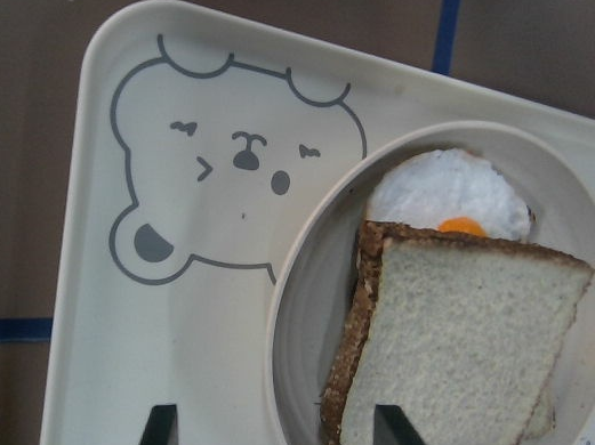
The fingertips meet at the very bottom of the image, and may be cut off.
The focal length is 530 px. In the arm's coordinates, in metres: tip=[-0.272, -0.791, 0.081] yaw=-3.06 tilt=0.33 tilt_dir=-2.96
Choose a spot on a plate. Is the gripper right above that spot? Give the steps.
Plate: pixel (316, 281)
Where the gripper would land: (204, 362)
Offset right in the picture ≈ 0.054 m
Offset up in the picture ≈ 0.033 m
Picture right, in the arm's axes = (cos(yaw), sin(yaw)) = (cos(-3.06), sin(-3.06)) = (-0.997, -0.082)
Picture up, in the arm's axes = (-sin(yaw), cos(yaw)) = (0.082, -0.997)
Move = offset right × picture right + offset up × picture up = 0.054 × (-0.997, -0.082) + 0.033 × (0.082, -0.997) = (-0.051, -0.037) m
Goal = tip + move = (-0.272, -0.791) + (-0.051, -0.037) = (-0.323, -0.828) m
Distance to move = √((-0.051)² + (-0.037)²) = 0.063 m
Lined up (within 0.02 m)? 0.063 ≥ 0.02, so no
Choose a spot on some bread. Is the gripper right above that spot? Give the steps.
Bread: pixel (459, 318)
Where the gripper would land: (204, 362)
Offset right in the picture ≈ 0.100 m
Offset up in the picture ≈ 0.019 m
Picture right, in the arm's axes = (cos(yaw), sin(yaw)) = (cos(-3.06), sin(-3.06)) = (-0.997, -0.082)
Picture up, in the arm's axes = (-sin(yaw), cos(yaw)) = (0.082, -0.997)
Move = offset right × picture right + offset up × picture up = 0.100 × (-0.997, -0.082) + 0.019 × (0.082, -0.997) = (-0.098, -0.027) m
Goal = tip + move = (-0.272, -0.791) + (-0.098, -0.027) = (-0.370, -0.818) m
Distance to move = √((-0.098)² + (-0.027)²) = 0.102 m
Lined up (within 0.02 m)? 0.102 ≥ 0.02, so no
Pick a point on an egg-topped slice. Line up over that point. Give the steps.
Egg-topped slice: pixel (451, 189)
Where the gripper would land: (204, 362)
Offset right in the picture ≈ 0.112 m
Offset up in the picture ≈ 0.073 m
Picture right, in the arm's axes = (cos(yaw), sin(yaw)) = (cos(-3.06), sin(-3.06)) = (-0.997, -0.082)
Picture up, in the arm's axes = (-sin(yaw), cos(yaw)) = (0.082, -0.997)
Move = offset right × picture right + offset up × picture up = 0.112 × (-0.997, -0.082) + 0.073 × (0.082, -0.997) = (-0.106, -0.082) m
Goal = tip + move = (-0.272, -0.791) + (-0.106, -0.082) = (-0.378, -0.873) m
Distance to move = √((-0.106)² + (-0.082)²) = 0.134 m
Lined up before the move (within 0.02 m)? 0.134 ≥ 0.02, so no
